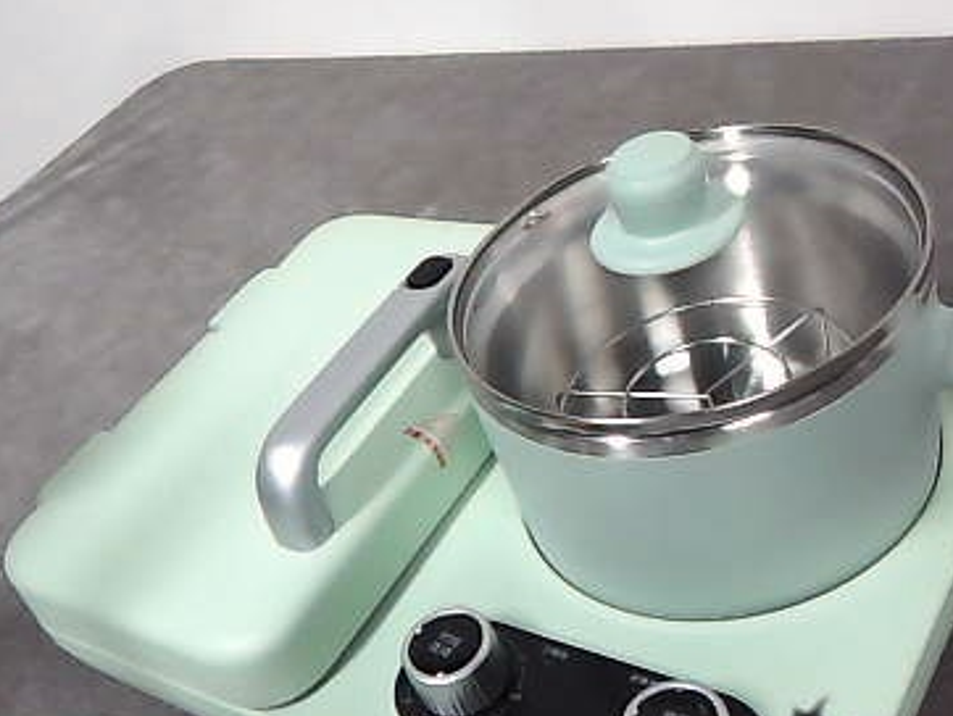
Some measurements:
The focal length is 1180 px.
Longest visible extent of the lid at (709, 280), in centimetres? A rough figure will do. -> 15 centimetres
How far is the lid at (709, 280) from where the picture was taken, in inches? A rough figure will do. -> 15 inches
